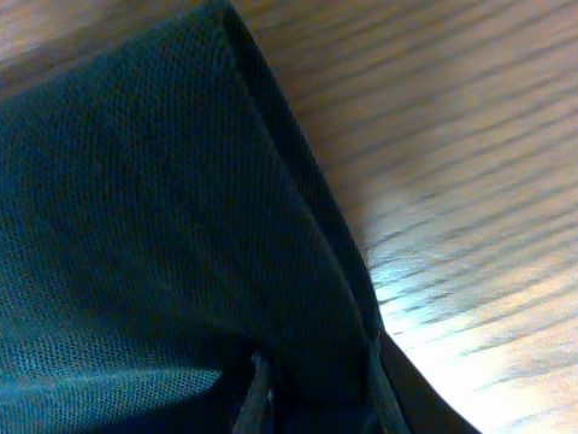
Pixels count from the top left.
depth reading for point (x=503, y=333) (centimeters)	10
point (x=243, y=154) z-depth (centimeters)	8
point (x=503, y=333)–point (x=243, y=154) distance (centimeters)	8
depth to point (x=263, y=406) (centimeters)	8
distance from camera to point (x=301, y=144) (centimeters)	8
